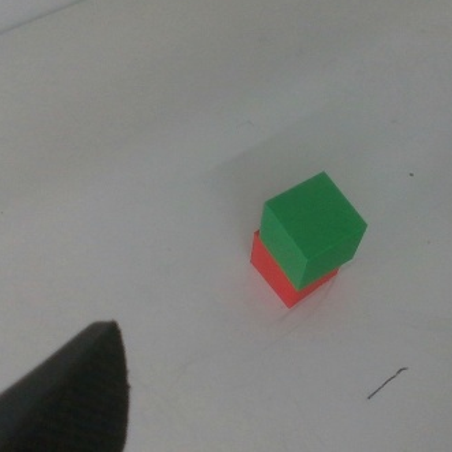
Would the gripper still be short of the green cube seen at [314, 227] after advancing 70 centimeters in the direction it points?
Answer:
no
